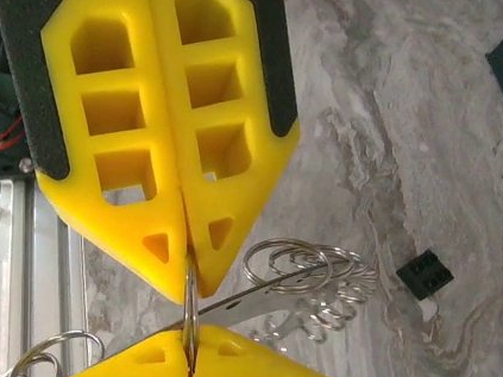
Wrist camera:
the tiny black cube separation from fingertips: 15 inches
